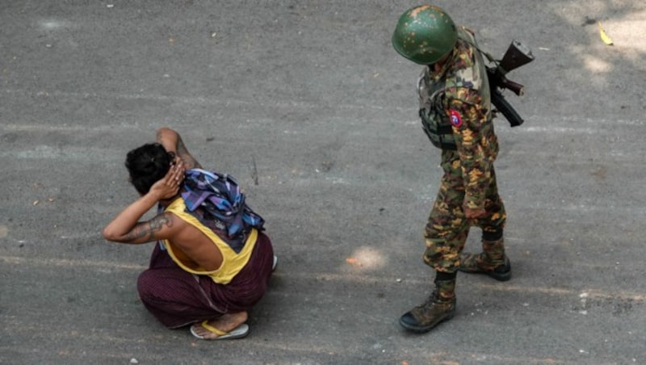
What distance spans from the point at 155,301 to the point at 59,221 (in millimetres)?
2125

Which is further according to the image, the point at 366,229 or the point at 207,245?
the point at 366,229

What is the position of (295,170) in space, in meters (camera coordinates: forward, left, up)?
(11.91, 0.18, 0.08)

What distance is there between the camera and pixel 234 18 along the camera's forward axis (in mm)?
15094

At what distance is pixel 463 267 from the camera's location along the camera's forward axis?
10.2 metres

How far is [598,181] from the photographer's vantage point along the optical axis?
37.3 feet

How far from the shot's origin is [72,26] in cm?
1512

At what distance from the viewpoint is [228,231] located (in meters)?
9.10

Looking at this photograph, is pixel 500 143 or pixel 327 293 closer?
pixel 327 293

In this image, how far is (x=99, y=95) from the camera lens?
531 inches

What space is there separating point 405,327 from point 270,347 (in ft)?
2.44

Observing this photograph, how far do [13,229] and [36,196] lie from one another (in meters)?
0.56

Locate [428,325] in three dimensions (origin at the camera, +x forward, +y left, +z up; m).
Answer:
(9.49, -0.57, -0.77)

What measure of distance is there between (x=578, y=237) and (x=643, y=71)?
9.88ft

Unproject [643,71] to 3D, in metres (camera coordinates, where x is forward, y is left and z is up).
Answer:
(13.23, -2.41, 0.83)

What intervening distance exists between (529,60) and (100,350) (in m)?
2.82

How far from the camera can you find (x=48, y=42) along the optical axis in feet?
48.4

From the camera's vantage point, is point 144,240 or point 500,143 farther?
point 500,143

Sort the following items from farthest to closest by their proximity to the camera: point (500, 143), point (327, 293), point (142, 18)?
point (142, 18)
point (500, 143)
point (327, 293)

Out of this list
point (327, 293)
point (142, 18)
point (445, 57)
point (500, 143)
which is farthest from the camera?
point (142, 18)

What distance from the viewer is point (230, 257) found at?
30.1 feet

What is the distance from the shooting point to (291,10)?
15.2m

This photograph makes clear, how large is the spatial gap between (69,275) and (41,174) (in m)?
1.72
